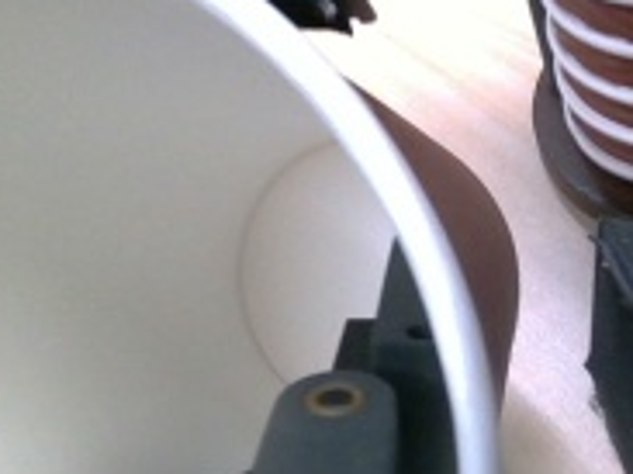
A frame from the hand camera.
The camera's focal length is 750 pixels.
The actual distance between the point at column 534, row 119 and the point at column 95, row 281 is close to 13.4 cm.
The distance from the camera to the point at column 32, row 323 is 15.4 cm.
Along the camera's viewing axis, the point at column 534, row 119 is 22.3 cm out.
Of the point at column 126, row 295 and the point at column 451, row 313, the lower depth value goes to the point at column 451, row 313.
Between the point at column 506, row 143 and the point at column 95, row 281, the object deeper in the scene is the point at column 506, row 143.
